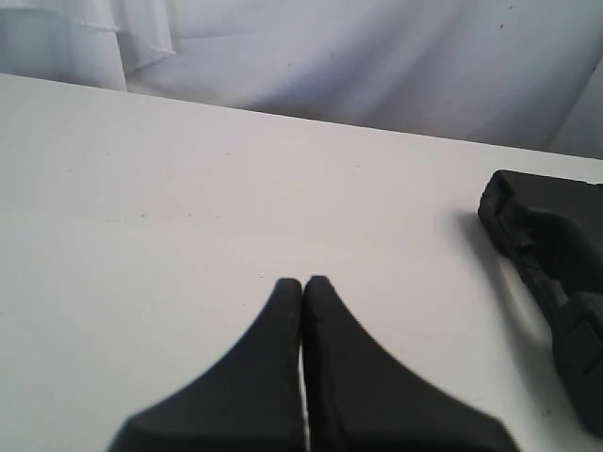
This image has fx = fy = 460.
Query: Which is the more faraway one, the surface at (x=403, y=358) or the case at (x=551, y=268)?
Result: The case at (x=551, y=268) sits farther back.
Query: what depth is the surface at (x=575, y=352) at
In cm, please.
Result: The camera is 31.8cm from the surface at (x=575, y=352).
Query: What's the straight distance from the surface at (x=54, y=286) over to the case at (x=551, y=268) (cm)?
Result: ~41.4cm
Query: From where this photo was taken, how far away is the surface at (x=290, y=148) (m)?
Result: 0.601m, roughly.
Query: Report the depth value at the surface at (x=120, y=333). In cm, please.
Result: 32.8cm from the camera.
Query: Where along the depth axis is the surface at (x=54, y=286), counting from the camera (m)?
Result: Depth: 0.358m.
